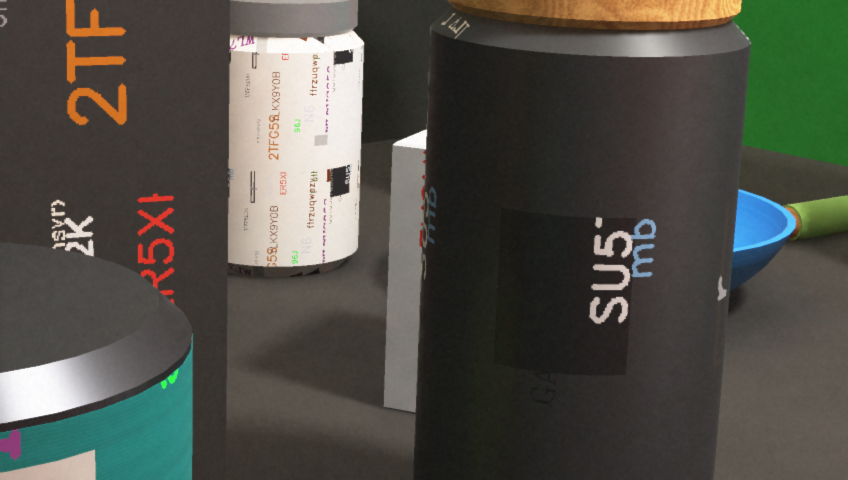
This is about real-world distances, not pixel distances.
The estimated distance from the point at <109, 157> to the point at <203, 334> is five centimetres.
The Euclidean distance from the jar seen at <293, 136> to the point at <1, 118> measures twenty-eight centimetres.
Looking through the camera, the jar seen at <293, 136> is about sixty-four centimetres away.
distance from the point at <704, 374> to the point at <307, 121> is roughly twenty-nine centimetres
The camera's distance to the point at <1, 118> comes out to thirty-seven centimetres.
